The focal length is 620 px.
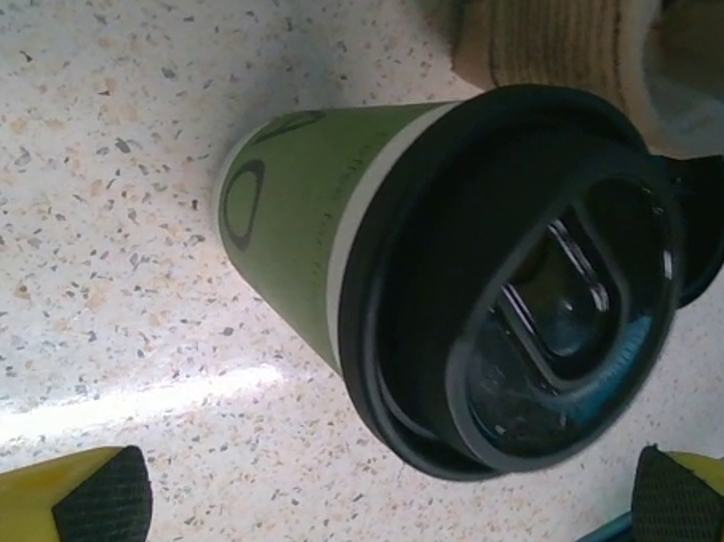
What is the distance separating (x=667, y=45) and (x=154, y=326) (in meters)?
0.214

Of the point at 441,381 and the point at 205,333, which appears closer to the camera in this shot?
the point at 441,381

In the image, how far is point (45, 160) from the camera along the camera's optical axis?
0.179 meters

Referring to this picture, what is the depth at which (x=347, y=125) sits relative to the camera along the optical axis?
0.154m

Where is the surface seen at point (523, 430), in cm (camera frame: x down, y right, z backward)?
(3.3, 3.3, -12.8)

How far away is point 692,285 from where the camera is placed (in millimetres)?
286

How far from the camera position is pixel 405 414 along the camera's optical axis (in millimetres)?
124

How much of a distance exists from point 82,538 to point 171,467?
159 mm

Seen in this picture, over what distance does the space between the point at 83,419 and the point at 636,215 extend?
0.177 metres

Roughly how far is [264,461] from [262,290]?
0.104 m

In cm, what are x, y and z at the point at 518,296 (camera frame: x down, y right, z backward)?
(0.5, 3.1, -12.0)

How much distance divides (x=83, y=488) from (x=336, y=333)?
5.5 centimetres

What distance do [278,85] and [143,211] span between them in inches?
2.45

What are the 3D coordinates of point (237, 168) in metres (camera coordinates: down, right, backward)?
(-0.032, -0.039, -0.195)

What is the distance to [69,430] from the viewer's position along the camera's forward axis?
20.4 centimetres

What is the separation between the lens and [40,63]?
0.564 ft

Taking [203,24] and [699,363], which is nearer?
[203,24]

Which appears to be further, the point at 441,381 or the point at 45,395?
the point at 45,395

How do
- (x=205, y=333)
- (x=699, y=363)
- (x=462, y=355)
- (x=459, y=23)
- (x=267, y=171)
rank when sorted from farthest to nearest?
(x=699, y=363) → (x=459, y=23) → (x=205, y=333) → (x=267, y=171) → (x=462, y=355)

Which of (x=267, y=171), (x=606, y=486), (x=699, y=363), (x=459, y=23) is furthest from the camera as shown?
(x=699, y=363)

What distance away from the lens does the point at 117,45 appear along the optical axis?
0.595 ft

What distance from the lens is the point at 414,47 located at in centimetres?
23.9

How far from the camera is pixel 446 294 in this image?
0.110 metres
